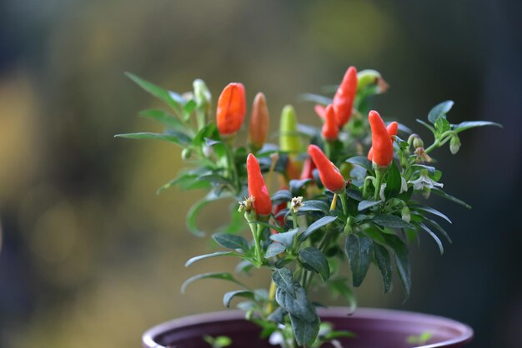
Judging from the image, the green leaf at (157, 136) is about three centimetres long.
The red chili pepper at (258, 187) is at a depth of thirty-eight centimetres.
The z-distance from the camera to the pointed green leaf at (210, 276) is forty-one centimetres.
